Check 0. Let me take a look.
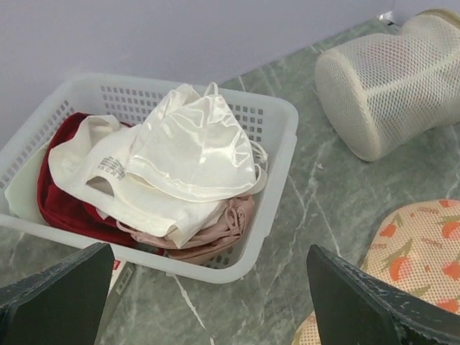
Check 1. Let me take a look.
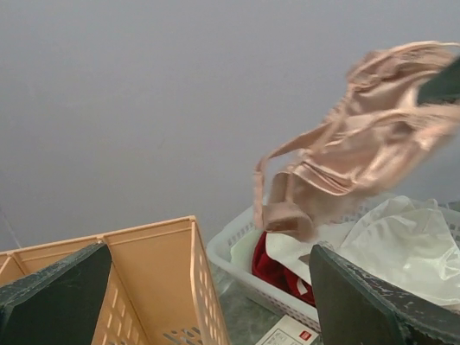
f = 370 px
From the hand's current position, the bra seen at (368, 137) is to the right.
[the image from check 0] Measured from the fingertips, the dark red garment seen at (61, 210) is 38.6 cm away.
